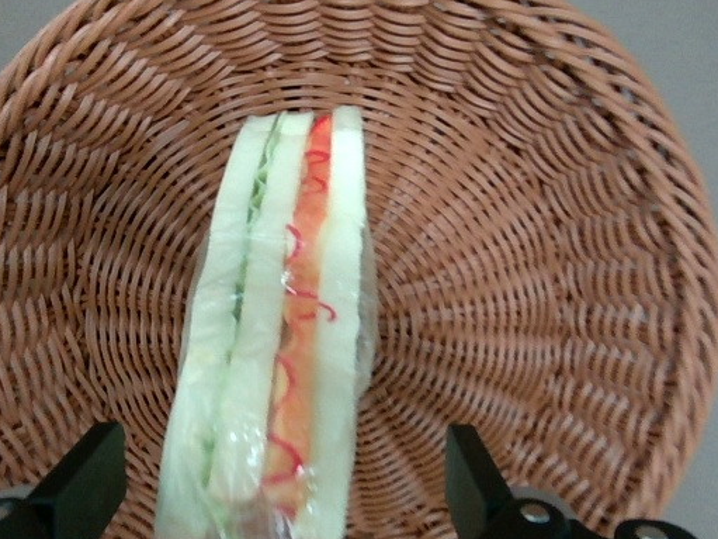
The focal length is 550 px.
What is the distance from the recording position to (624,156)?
19.4 cm

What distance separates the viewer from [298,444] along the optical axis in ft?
0.453

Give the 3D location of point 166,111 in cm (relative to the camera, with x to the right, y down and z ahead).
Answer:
(-8.0, -6.5, 22.0)

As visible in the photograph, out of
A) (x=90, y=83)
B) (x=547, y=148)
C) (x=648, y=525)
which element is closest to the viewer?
(x=648, y=525)

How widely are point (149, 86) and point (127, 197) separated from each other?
49mm

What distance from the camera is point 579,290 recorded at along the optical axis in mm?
242

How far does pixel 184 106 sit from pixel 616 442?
223 mm

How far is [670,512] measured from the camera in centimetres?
28.6

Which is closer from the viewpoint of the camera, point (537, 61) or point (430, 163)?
point (537, 61)

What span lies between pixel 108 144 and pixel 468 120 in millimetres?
148

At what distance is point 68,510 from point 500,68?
0.189 m

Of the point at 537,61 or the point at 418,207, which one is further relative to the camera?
the point at 418,207

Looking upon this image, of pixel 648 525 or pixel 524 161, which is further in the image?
pixel 524 161

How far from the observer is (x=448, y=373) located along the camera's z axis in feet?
0.808

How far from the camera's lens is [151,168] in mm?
224

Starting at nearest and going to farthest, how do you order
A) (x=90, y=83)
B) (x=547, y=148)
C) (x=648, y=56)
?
1. (x=90, y=83)
2. (x=547, y=148)
3. (x=648, y=56)

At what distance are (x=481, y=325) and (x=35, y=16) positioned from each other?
0.762ft

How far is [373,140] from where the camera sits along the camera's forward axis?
0.223 metres

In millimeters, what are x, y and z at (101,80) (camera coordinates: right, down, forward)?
(-92, -68, 189)

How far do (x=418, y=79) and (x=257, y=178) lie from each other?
0.270 feet

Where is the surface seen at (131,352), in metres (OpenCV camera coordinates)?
(-0.103, 0.037, 0.242)

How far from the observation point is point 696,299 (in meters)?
0.197

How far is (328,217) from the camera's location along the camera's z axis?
0.176 m
